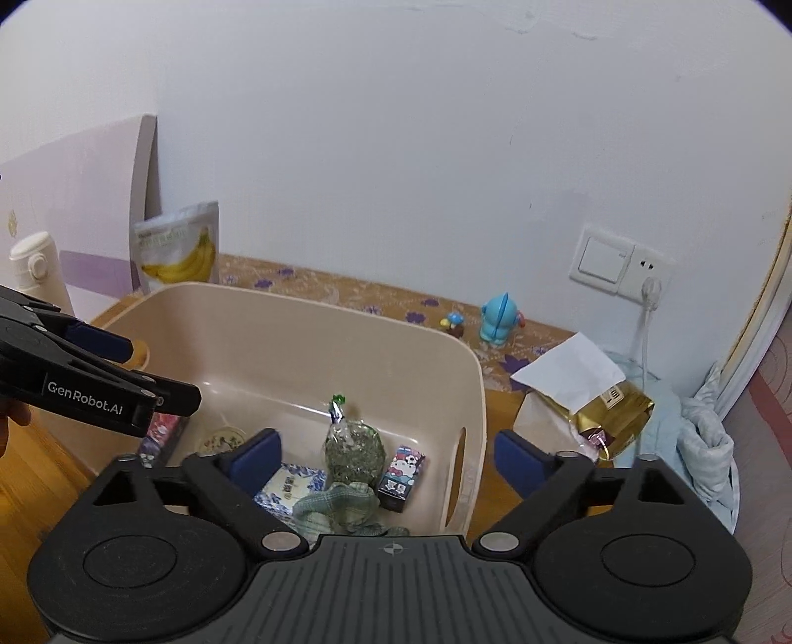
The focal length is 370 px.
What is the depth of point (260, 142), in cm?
51.8
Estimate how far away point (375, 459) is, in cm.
28.7
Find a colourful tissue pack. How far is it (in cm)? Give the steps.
Location: (400, 477)
Edges: (384, 472), (413, 485)
Apparent span = √((413 − 384)² + (485 − 472)²) = 32 px
Actual span ≈ 2.6 cm
Distance from the camera = focal length × actual span / apparent span = 370 × 2.6 / 32 = 30.1 cm
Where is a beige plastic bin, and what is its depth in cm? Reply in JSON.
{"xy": [268, 358], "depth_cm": 33.9}
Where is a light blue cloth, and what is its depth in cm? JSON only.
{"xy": [697, 453], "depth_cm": 37.1}
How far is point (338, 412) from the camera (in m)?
0.315
